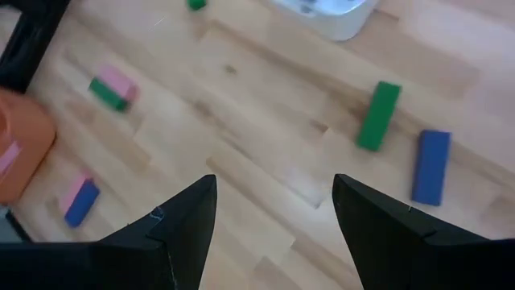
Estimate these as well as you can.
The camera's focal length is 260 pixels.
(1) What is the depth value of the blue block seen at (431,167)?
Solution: Around 0.259 meters.
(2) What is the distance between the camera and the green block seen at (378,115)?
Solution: Around 0.279 meters.
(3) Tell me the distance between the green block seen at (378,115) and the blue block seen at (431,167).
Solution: Around 0.073 meters.
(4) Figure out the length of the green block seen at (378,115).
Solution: Around 0.074 meters.
